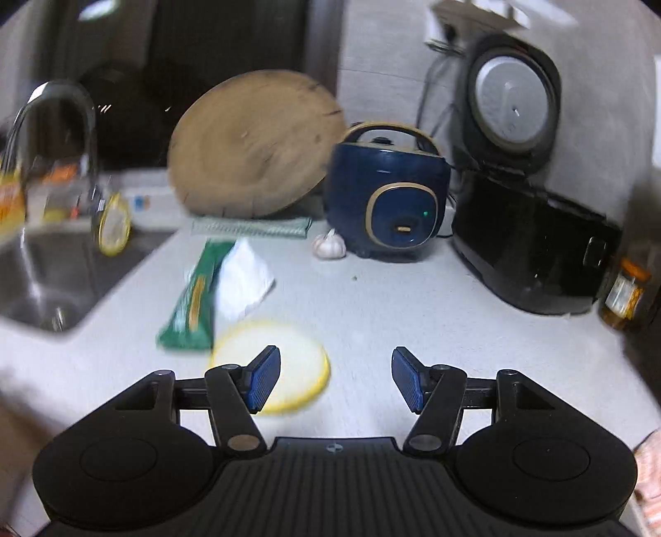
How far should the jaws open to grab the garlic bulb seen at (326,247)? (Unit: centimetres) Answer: 5.3 centimetres.
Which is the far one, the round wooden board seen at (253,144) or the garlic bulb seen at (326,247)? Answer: The round wooden board.
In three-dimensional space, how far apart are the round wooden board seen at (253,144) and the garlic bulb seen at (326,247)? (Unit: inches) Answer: 11.2 inches.
